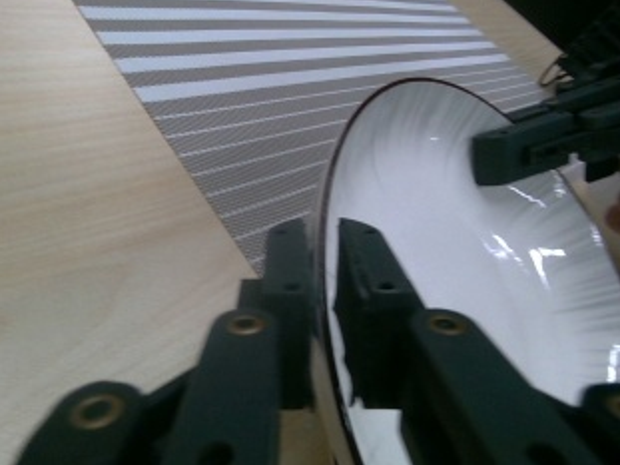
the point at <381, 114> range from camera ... 16.2 cm.
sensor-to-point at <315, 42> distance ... 33.0 cm.
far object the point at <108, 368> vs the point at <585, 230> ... The point at <585, 230>.
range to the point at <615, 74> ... 22.0 cm.
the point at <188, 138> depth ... 21.3 cm.
